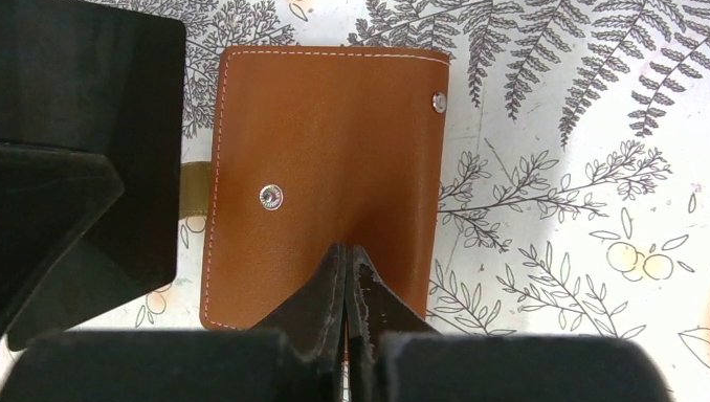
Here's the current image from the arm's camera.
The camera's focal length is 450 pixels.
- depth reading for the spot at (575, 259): 0.15 m
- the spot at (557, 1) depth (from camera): 0.15 m
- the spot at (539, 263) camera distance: 0.15 m
